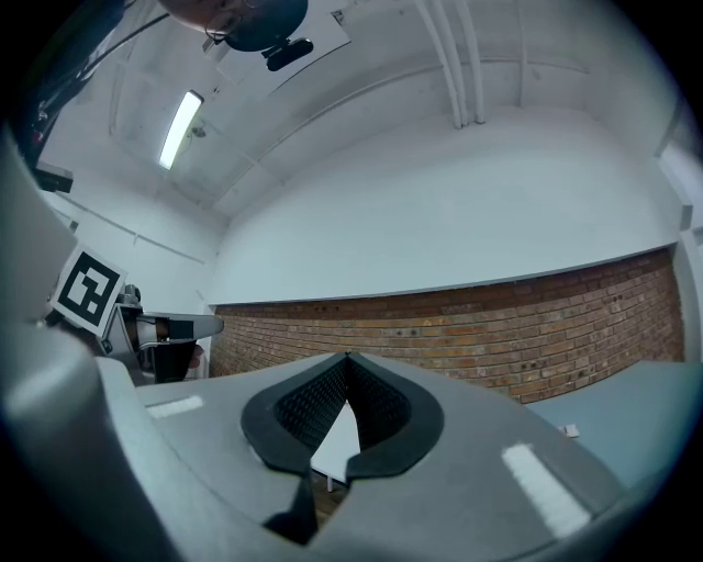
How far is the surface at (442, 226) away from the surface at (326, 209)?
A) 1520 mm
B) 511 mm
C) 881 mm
C)
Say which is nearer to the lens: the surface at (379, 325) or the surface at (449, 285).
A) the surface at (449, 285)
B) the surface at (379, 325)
A)
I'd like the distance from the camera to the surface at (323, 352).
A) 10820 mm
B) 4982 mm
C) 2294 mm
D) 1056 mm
D)
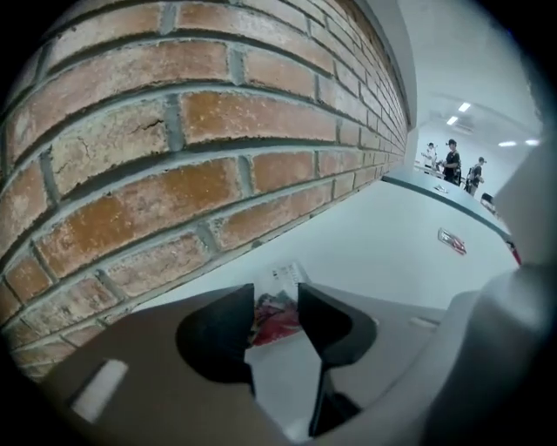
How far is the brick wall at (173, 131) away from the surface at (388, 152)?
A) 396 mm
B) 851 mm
B)
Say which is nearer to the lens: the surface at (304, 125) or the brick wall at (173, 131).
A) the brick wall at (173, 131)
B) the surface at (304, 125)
A)
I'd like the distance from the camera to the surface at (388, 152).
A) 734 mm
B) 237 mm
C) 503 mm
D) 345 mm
C)
